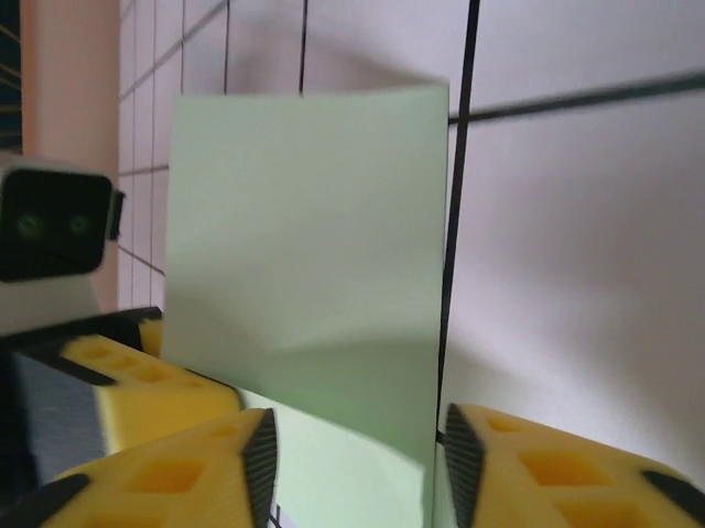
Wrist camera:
Operator: Camera-wise, the spot at (348, 177) or the spot at (678, 351), which is closer?
Robot: the spot at (678, 351)
Operator: What's the camera's distance to the spot at (577, 277)?
Robot: 4.1 inches
Operator: Depth reading at the spot at (120, 167)?
Robot: 23.4 inches
Operator: Compared with the spot at (149, 348), is the spot at (603, 112) farther from the camera? Yes or no?
Robot: no
Operator: What's the z-distance of the spot at (691, 276) from the camera?
Robot: 3.4 inches
